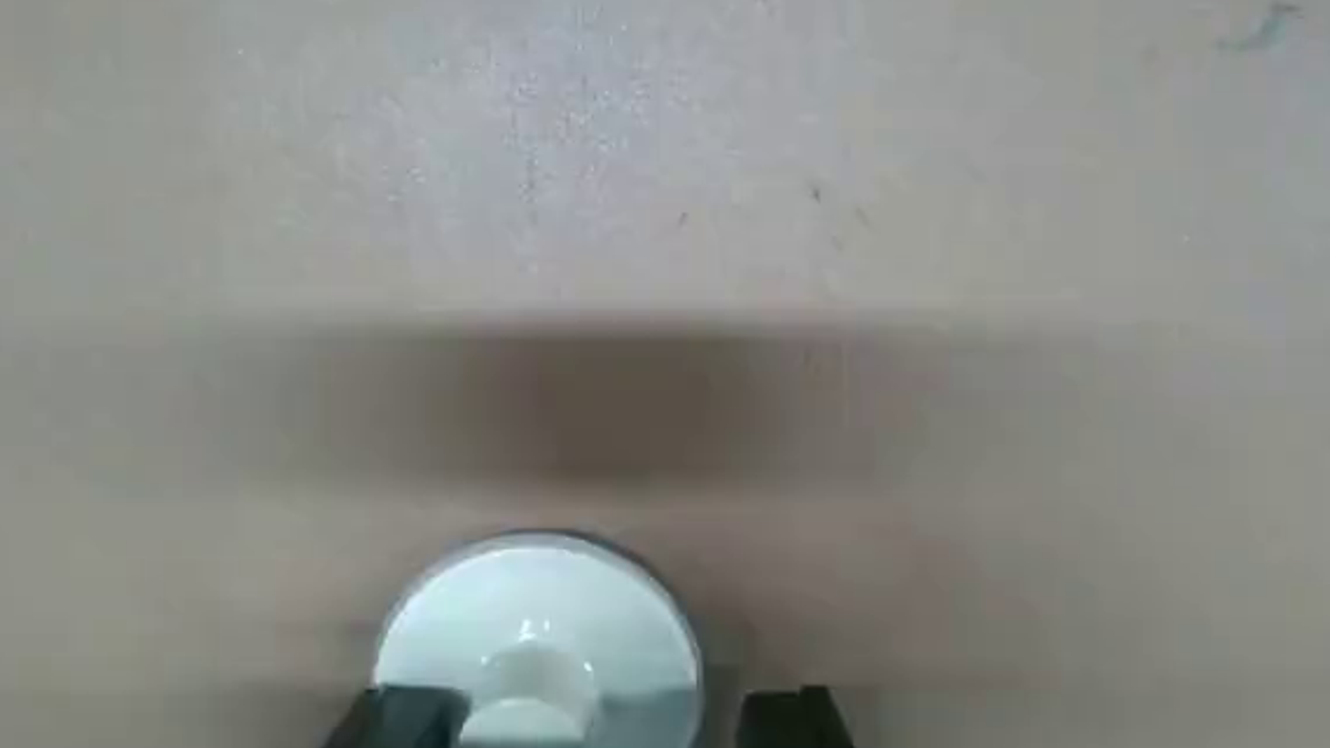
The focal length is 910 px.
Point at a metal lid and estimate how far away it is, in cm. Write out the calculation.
Location: (536, 681)
Opposite edges: (461, 732), (678, 608)
Size in the image = √((678 - 461)² + (732 - 608)²) = 250 px
Actual size ≈ 4.2 cm
Depth = focal length × actual size / size in the image = 910 × 4.2 / 250 = 15.3 cm
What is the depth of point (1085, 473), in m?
0.167
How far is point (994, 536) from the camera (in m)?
0.169
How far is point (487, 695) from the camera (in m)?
0.146
